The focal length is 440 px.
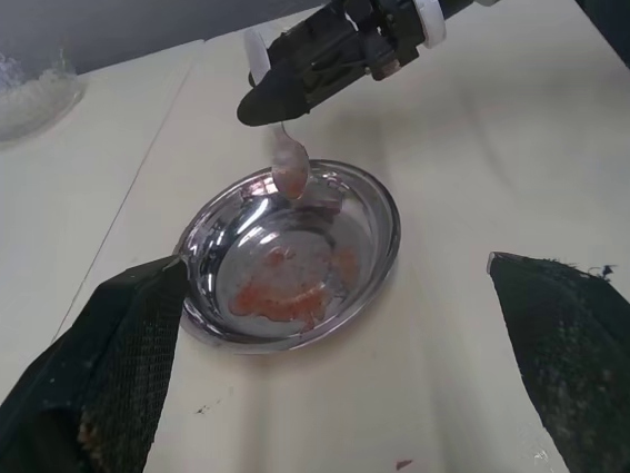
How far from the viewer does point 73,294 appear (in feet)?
1.033

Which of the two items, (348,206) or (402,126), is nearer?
(348,206)

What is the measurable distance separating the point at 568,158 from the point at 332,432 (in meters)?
0.209

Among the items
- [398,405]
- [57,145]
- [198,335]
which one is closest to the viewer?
[398,405]

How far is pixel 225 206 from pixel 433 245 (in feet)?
0.451

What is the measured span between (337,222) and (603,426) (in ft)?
0.710

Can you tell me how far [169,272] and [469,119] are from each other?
28.2 cm

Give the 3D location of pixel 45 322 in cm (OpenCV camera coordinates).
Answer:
(-19.1, 6.1, 30.5)

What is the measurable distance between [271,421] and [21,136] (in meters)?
0.537

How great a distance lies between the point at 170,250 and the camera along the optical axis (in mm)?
314

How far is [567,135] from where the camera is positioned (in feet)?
0.916

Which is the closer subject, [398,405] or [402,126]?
[398,405]

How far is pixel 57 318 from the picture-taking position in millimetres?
302

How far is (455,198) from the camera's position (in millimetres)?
269

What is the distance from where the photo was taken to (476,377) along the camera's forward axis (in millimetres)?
196

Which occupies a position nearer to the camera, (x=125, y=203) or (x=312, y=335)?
(x=312, y=335)

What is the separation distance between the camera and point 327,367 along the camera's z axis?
220mm

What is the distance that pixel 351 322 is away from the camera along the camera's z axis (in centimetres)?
23.3

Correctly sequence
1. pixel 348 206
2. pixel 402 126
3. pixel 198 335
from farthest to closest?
1. pixel 402 126
2. pixel 348 206
3. pixel 198 335

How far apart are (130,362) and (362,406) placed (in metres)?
0.155

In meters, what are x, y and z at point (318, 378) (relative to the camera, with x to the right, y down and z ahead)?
(0.001, 0.070, 0.218)

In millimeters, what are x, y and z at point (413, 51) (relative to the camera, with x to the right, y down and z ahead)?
(53, -100, 237)

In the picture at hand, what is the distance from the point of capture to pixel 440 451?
0.596 ft
